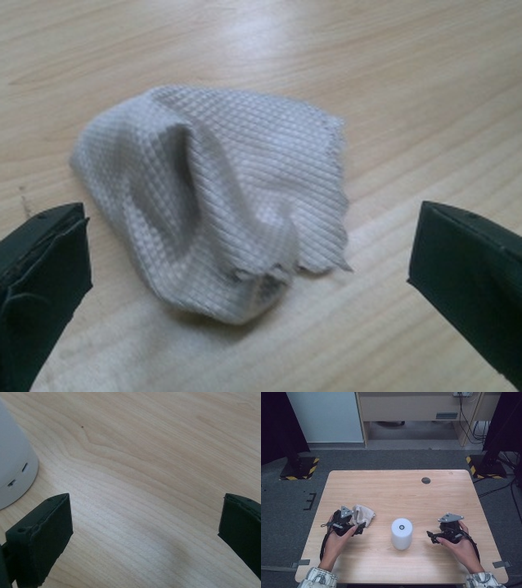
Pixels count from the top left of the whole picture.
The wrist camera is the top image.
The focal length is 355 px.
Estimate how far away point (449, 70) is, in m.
0.208
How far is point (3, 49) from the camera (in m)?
0.232
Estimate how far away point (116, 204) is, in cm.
14.7
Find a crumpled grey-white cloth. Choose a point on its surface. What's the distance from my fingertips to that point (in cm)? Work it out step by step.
Where the fingertips would meet: at (240, 220), depth ~ 11.4 cm
Crumpled grey-white cloth: at (223, 203), depth ~ 11.9 cm
Ahead = object depth - fingertip depth = 11.9 - 11.4 = 0.5 cm
Right of the fingertips ~ -0.5 cm
Down from the fingertips ~ -0.5 cm
Straight-line distance = sqrt(ahead**2 + right**2 + down**2) = sqrt(0.5**2 + (-0.5)**2 + (-0.5)**2) = 0.9 cm
